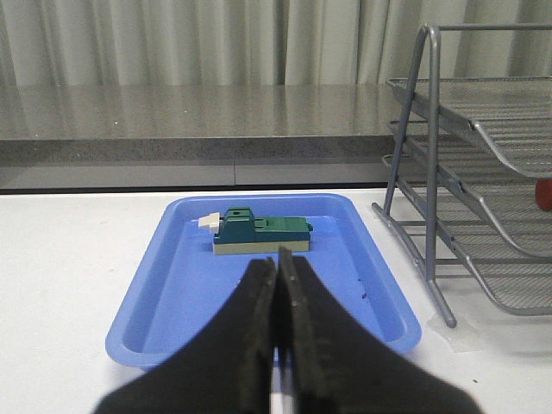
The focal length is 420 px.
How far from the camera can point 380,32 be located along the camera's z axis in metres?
1.267

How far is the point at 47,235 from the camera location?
58.5 centimetres

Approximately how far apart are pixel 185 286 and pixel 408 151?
1.023 feet

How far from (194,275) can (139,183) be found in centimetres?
30.0

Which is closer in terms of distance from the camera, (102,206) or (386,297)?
(386,297)

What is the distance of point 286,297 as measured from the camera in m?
0.097

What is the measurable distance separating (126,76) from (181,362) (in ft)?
4.344

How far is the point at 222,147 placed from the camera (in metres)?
0.702

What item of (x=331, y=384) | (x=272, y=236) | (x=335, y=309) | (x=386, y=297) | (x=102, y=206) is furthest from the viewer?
(x=102, y=206)

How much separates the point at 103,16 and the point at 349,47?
28.28 inches

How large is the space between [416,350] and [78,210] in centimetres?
52.5

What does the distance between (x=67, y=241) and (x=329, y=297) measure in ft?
1.840

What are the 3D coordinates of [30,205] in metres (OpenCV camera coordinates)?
(-0.389, 0.028, 0.674)

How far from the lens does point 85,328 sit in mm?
407

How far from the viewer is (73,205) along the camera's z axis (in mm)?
673

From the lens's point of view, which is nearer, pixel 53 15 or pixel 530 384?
pixel 530 384

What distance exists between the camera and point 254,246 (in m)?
0.524

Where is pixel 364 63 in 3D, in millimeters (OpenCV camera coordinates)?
(269, -382, 1304)

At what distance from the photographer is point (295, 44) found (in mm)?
1276

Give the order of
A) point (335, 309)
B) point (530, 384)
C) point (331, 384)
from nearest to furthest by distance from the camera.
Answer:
point (331, 384) → point (335, 309) → point (530, 384)

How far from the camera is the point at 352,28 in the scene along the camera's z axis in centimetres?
125.3

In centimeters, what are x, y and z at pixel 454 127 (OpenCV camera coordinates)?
(16.8, -5.7, 40.2)

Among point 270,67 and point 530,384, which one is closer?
point 530,384
